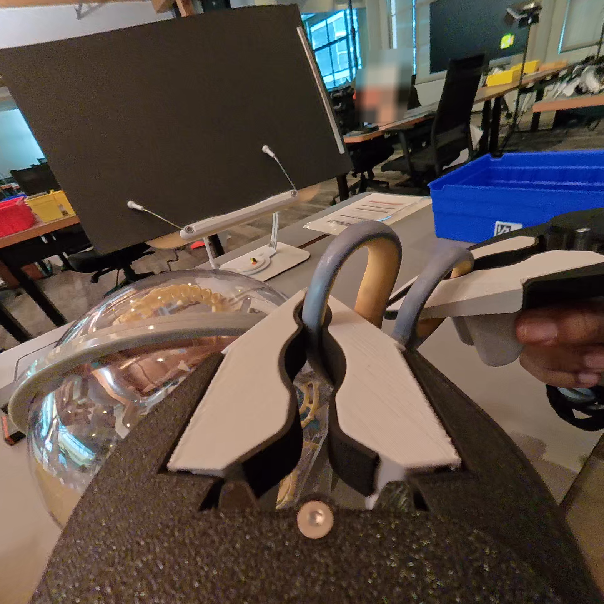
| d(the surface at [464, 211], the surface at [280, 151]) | 339 millimeters |
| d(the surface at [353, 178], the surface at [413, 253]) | 3462 millimeters |
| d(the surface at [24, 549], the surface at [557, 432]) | 476 millimeters |
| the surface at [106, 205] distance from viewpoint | 491 millimeters |
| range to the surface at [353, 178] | 3738 millimeters |
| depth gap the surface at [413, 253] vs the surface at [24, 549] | 306 millimeters |
